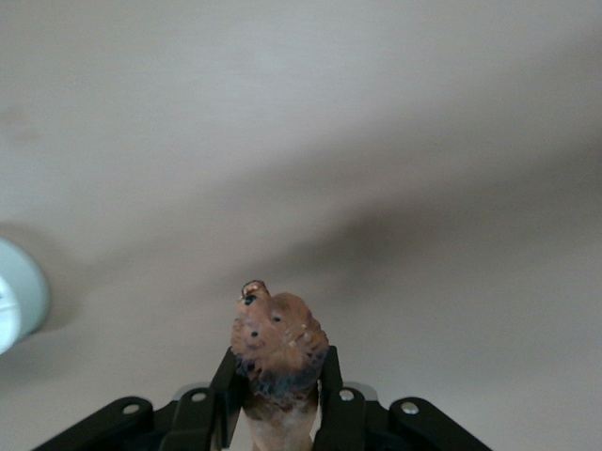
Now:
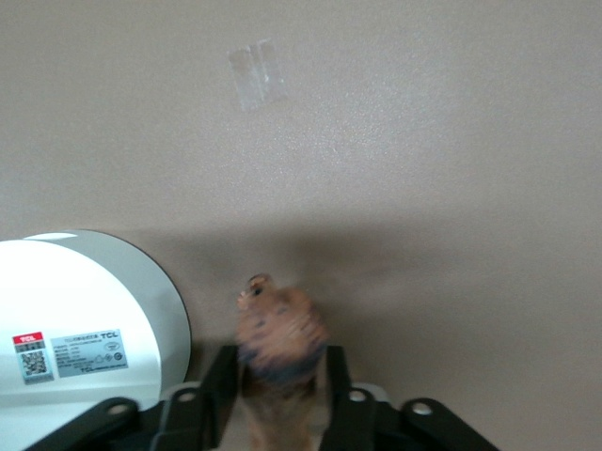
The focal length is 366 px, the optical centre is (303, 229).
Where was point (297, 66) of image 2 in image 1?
[40, 120]
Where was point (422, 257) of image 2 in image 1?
[146, 213]
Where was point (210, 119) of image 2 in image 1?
[6, 159]
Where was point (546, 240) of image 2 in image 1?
[209, 191]
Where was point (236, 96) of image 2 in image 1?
[14, 143]
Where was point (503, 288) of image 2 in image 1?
[195, 222]
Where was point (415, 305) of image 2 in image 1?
[151, 240]
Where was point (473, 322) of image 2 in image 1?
[185, 243]
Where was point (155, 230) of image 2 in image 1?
[2, 224]
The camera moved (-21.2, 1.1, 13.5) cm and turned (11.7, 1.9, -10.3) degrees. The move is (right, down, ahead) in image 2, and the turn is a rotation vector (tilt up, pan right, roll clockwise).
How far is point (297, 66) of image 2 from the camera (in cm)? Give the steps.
Same point in image 1: (40, 120)
Lens distortion: small
Corrected for the turn = (40, 120) rotated by (-11.7, -1.9, 10.3) degrees = (52, 151)
Disparity in x = 52 - 297 = -245 px
Pixels from centre = 52 - 303 = -251 px
Depth = (focal length * move right - pixels from centre * move ahead) / disparity = (366 * (-21.2) - (-251) * 13.5) / (-245) = (-7759.2 - (-3388.5)) / (-245) = -4370.7 / (-245) = 17.8 cm
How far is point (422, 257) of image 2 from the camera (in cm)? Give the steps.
Same point in image 1: (146, 213)
Lens distortion: small
Corrected for the turn = (146, 213) rotated by (-11.7, -1.9, 10.3) degrees = (130, 258)
Disparity in x = 130 - 422 = -292 px
Pixels from centre = 130 - 303 = -173 px
Depth = (focal length * move right - pixels from centre * move ahead) / disparity = (366 * (-21.2) - (-173) * 13.5) / (-292) = (-7759.2 - (-2335.5)) / (-292) = -5423.7 / (-292) = 18.6 cm
